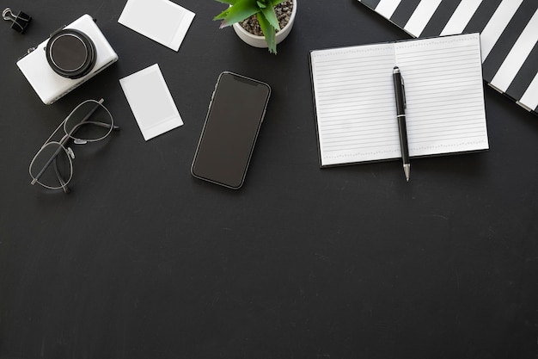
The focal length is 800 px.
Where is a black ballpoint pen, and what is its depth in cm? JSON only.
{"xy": [401, 120], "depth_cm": 100.3}
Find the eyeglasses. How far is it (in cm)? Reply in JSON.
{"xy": [61, 155], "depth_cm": 104.1}
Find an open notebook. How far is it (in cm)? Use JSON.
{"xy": [375, 108], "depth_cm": 101.8}
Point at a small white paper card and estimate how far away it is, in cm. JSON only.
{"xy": [150, 102], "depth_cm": 103.2}
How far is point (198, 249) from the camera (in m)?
1.029
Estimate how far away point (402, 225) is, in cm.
102.1
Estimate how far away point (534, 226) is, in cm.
101.4
